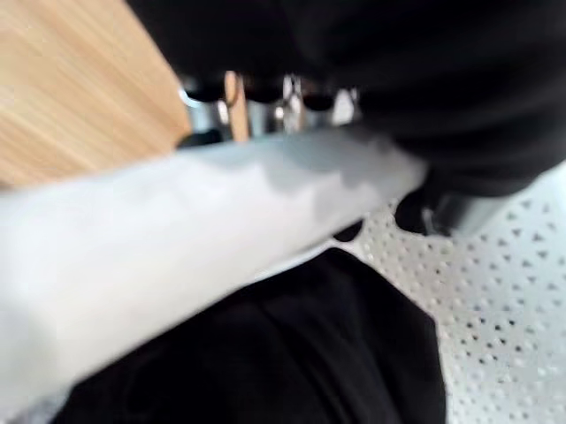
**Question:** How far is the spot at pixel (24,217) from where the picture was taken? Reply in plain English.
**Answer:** 0.047 m.

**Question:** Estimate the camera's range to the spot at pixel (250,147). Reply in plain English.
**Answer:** The spot at pixel (250,147) sits about 0.066 m away.

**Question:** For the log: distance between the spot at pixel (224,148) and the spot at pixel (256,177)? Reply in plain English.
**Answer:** They're about 0.011 m apart.

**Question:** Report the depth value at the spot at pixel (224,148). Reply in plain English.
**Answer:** Maybe 0.065 m.

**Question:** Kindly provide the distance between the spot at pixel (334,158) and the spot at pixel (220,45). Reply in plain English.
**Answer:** Close to 0.038 m.

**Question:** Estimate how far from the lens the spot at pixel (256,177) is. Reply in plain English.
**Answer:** Depth: 0.062 m.

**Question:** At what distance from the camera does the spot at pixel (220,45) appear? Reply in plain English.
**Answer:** 0.062 m.

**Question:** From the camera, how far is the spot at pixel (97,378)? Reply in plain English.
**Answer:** 0.080 m, roughly.

